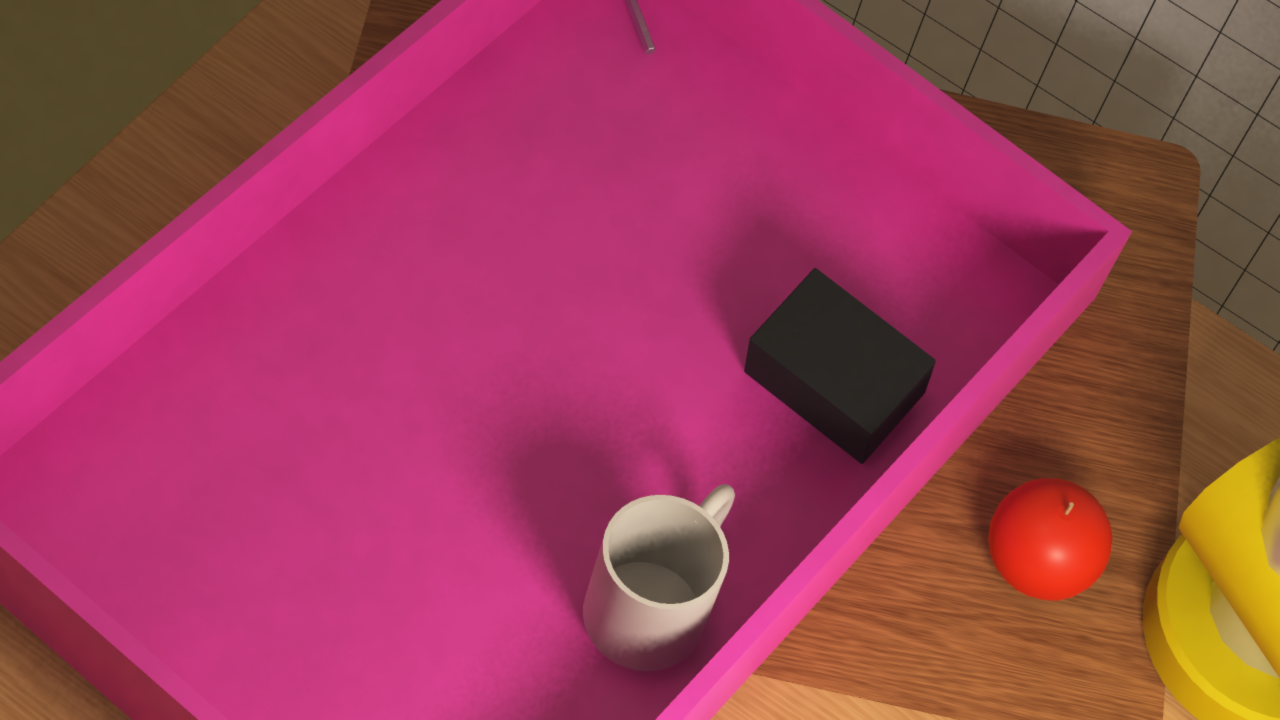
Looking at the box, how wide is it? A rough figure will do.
0.1 meters

